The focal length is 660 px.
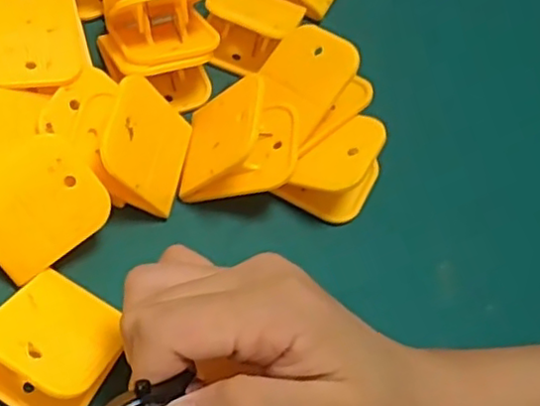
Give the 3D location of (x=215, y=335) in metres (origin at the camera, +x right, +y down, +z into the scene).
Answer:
(-0.016, 0.038, 0.192)

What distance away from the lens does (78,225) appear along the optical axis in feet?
0.880

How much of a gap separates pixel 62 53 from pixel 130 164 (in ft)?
0.215

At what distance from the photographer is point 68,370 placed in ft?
0.774

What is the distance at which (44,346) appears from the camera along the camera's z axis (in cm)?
23.8

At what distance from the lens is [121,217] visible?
29.8cm

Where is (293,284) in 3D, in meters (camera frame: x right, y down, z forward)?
(0.006, 0.024, 0.201)

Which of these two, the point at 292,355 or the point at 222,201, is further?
the point at 222,201

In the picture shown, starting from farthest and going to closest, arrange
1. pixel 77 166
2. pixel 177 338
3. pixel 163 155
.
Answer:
pixel 163 155
pixel 77 166
pixel 177 338

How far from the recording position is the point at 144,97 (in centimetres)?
28.4

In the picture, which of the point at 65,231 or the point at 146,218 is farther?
the point at 146,218

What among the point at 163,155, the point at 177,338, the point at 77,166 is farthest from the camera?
the point at 163,155

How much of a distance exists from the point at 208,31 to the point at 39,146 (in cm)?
10.9

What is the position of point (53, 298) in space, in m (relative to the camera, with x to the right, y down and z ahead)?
(-0.089, 0.039, 0.259)

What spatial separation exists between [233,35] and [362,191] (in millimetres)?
109

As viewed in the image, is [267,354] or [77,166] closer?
[267,354]

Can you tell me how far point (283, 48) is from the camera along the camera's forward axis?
0.329 m

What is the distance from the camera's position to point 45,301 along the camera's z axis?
25.6 centimetres

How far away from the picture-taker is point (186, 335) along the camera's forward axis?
0.190 meters

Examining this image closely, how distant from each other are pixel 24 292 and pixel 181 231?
0.080 meters

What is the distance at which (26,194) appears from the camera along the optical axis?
0.260 meters

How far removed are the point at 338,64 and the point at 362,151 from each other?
41mm

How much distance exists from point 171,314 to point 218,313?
14 millimetres
